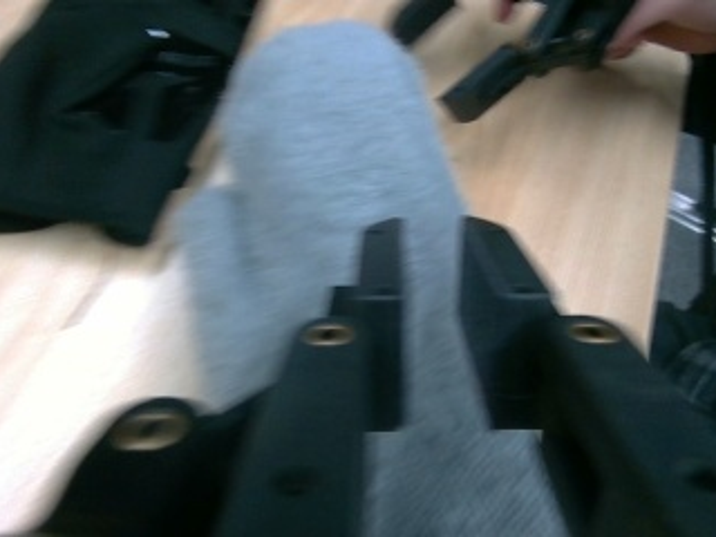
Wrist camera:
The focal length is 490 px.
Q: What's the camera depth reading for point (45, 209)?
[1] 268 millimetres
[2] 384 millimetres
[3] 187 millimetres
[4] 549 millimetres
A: 3
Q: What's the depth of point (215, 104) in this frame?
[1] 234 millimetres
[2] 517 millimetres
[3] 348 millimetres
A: 1
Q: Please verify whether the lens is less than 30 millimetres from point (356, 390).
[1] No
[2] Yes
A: 1
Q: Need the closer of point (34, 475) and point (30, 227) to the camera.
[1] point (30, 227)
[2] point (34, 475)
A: 2
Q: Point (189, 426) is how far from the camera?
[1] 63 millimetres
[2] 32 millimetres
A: 1
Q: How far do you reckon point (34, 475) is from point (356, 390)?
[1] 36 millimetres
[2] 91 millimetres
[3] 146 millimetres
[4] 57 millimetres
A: 3
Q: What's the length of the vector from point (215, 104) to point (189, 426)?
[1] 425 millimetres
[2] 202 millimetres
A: 2
